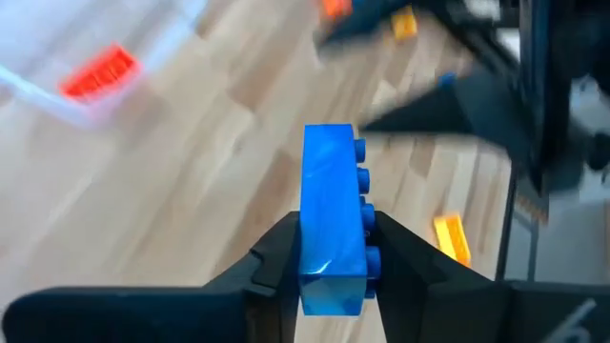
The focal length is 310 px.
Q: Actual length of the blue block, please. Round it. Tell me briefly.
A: About 3 inches.
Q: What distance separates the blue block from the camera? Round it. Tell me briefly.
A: Somewhere near 3 inches.
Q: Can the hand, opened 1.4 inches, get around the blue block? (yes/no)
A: Yes.
